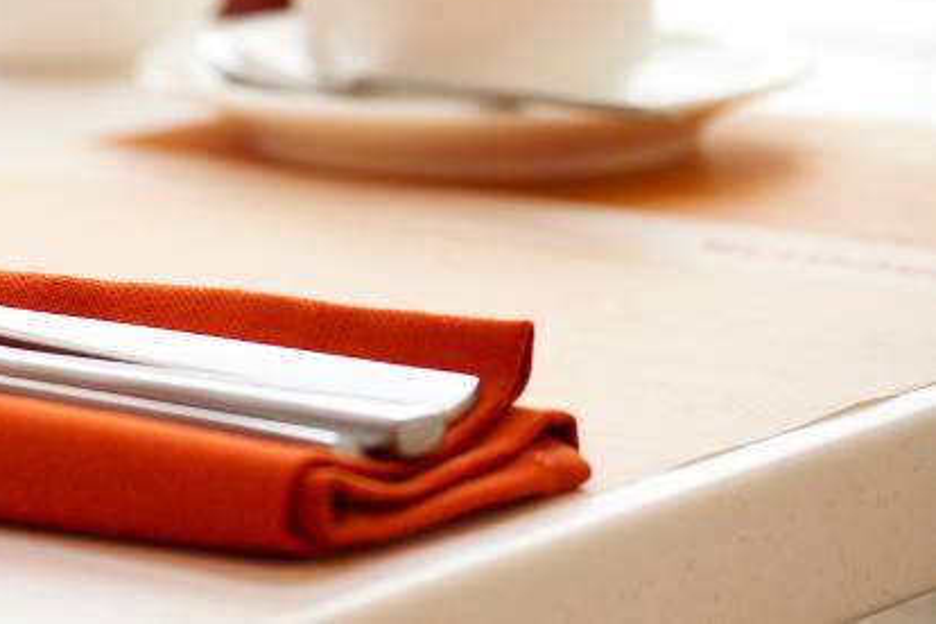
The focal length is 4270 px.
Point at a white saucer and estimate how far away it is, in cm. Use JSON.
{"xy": [471, 125], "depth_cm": 101.7}
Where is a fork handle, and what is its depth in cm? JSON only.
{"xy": [188, 351], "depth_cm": 76.6}
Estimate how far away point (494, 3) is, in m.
1.037
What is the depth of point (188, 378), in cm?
74.3
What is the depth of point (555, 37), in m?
1.038
